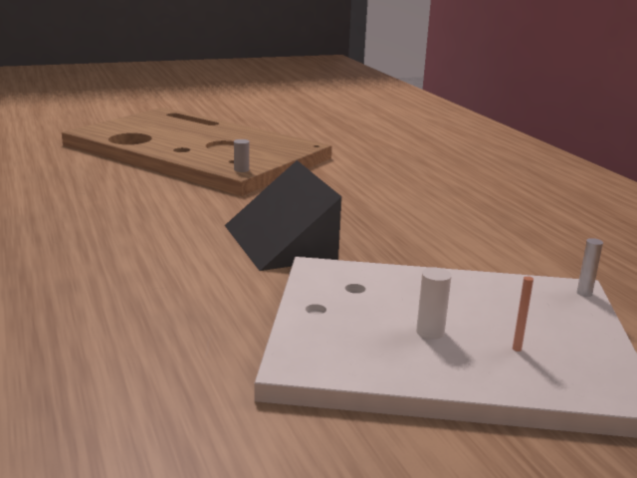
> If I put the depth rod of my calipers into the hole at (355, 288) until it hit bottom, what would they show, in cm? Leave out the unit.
0.5
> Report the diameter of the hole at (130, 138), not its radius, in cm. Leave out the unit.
3.9
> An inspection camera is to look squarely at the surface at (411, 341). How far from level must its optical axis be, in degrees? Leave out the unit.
90
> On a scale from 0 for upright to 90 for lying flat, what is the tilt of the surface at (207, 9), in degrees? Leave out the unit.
0
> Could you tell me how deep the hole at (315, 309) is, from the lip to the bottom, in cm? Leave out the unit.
0.3
